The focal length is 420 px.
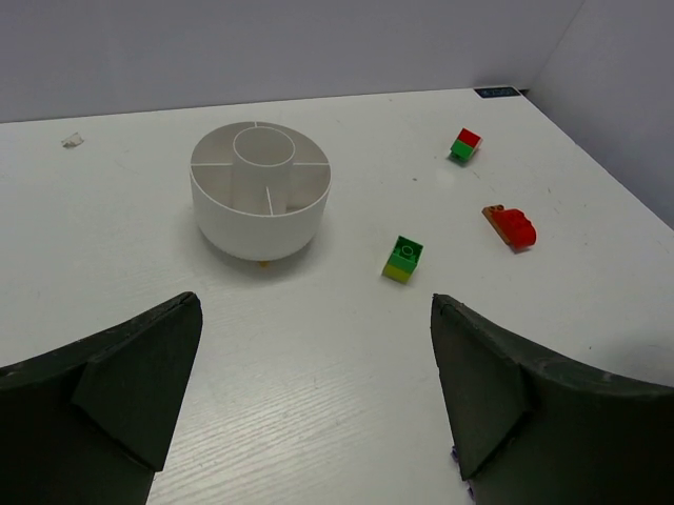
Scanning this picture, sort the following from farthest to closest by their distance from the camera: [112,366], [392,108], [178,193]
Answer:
[392,108] > [178,193] > [112,366]

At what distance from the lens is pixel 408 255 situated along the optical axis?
47.3cm

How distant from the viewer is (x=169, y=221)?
486 millimetres

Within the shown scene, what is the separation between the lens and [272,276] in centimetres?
46.8

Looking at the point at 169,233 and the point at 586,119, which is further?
the point at 586,119

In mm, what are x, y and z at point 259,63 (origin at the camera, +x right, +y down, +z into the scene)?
(-103, -287, 611)

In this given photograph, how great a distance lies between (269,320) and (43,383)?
0.37 metres

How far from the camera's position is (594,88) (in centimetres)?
78.7

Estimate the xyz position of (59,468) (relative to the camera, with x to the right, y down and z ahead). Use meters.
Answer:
(-0.048, 0.038, 0.073)

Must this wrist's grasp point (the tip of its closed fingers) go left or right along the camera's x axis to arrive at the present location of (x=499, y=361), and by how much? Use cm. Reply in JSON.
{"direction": "right", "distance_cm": 4.2}

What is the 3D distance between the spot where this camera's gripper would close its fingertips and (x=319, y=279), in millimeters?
328

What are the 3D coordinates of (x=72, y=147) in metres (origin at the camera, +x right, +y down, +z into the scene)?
(-0.330, -0.140, 0.526)

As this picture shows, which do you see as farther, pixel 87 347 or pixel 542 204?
pixel 542 204

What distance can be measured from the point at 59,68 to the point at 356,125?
0.41 metres

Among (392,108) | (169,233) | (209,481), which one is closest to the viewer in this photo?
(209,481)

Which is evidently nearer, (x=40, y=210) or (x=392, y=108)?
(x=40, y=210)

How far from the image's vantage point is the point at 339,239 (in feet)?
1.70

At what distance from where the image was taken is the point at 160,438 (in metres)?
0.12

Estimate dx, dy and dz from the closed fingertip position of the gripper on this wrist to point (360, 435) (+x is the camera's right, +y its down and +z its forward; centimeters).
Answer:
(3.5, 14.8, 23.1)

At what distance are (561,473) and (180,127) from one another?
618mm

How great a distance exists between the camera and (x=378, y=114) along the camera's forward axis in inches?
27.81

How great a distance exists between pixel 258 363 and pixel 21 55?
0.46 meters

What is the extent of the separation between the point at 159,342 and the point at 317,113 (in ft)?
2.02

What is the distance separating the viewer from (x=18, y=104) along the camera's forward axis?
20.49 inches

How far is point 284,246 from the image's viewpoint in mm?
439

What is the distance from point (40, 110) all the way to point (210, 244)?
12.05 inches

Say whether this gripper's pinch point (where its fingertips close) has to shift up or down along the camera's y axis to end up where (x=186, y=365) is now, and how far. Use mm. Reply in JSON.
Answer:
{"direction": "down", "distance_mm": 19}
